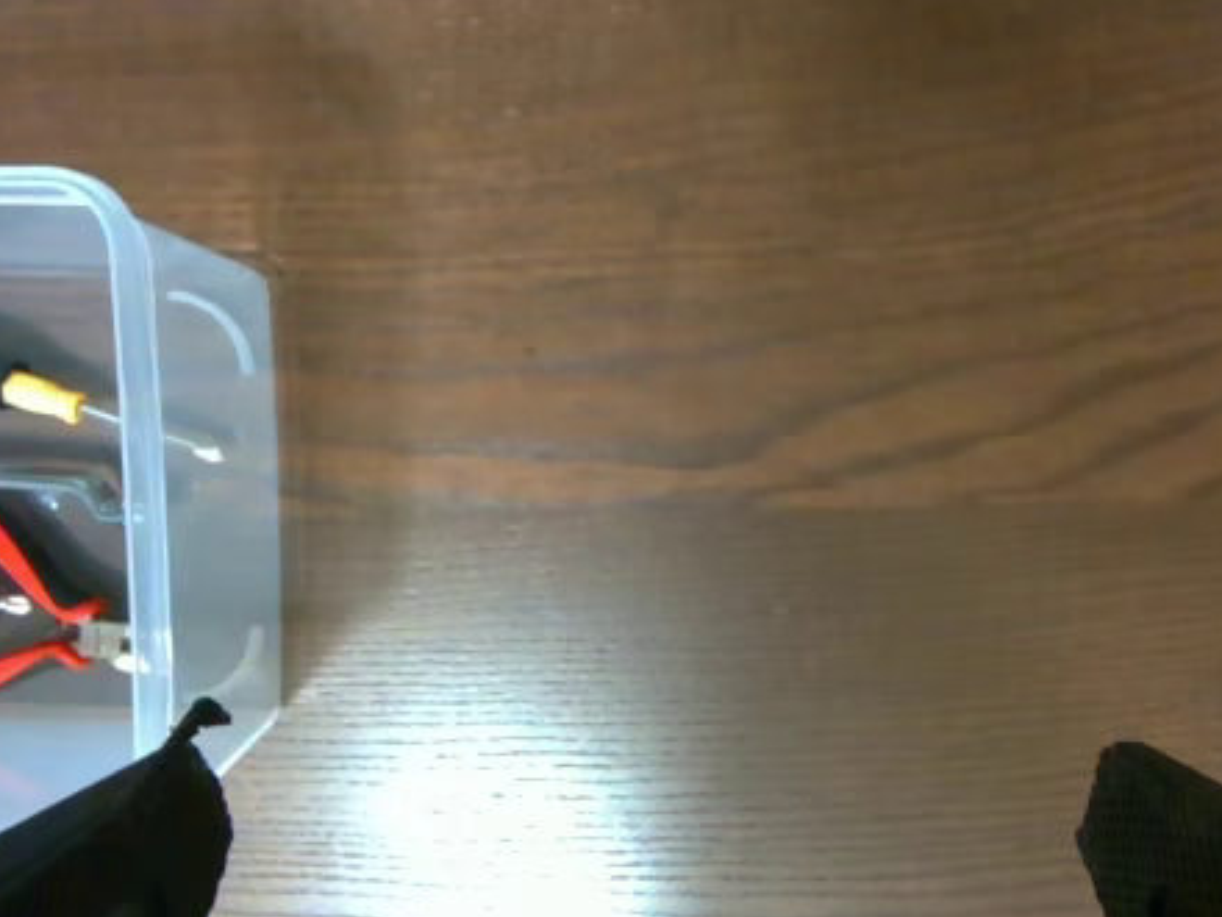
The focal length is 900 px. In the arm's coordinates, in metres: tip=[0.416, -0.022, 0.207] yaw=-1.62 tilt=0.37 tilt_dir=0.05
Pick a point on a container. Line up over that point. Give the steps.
Container: at (9, 254)
Spot straight below the gripper: (675, 550)
Offset right in the picture ≈ -0.235 m
Offset up in the picture ≈ 0.102 m
Picture right, in the arm's axes = (cos(yaw), sin(yaw)) = (cos(-1.62), sin(-1.62)) = (-0.049, -0.999)
Picture up, in the arm's axes = (-sin(yaw), cos(yaw)) = (0.999, -0.049)
Move = offset right × picture right + offset up × picture up = -0.235 × (-0.049, -0.999) + 0.102 × (0.999, -0.049) = (0.113, 0.230) m
Target = tip + move = (0.416, -0.022) + (0.113, 0.230) = (0.529, 0.208) m
Length of the move = √(0.113² + 0.230²) = 0.256 m
Lined up before moving (within 0.02 m)? 0.256 ≥ 0.02, so no
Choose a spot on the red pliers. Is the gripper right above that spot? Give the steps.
Red pliers: at (90, 643)
Spot straight below the gripper: (675, 550)
Offset right in the picture ≈ -0.207 m
Offset up in the picture ≈ -0.034 m
Picture right, in the arm's axes = (cos(yaw), sin(yaw)) = (cos(-1.62), sin(-1.62)) = (-0.049, -0.999)
Picture up, in the arm's axes = (-sin(yaw), cos(yaw)) = (0.999, -0.049)
Move = offset right × picture right + offset up × picture up = -0.207 × (-0.049, -0.999) + (-0.034) × (0.999, -0.049) = (-0.024, 0.208) m
Target = tip + move = (0.416, -0.022) + (-0.024, 0.208) = (0.392, 0.186) m
Length of the move = √((-0.024)² + 0.208²) = 0.209 m
Lined up (within 0.02 m)? 0.209 ≥ 0.02, so no
